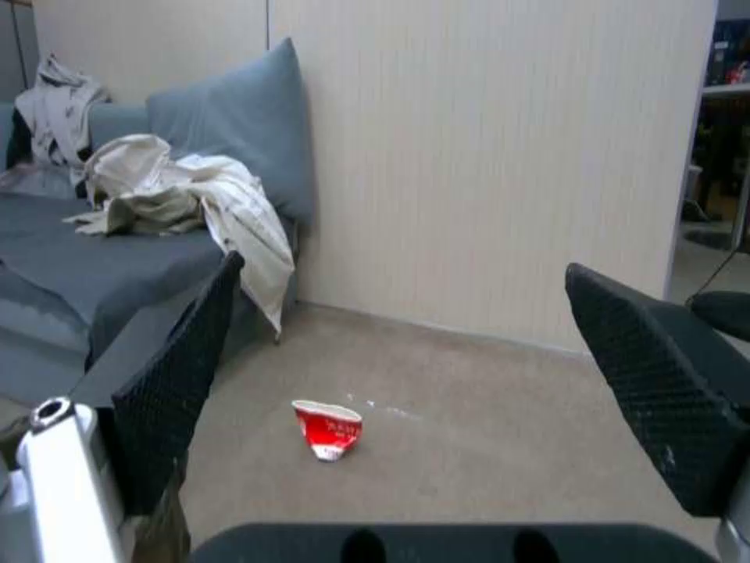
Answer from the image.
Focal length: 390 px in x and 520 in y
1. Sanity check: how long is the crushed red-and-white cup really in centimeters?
13
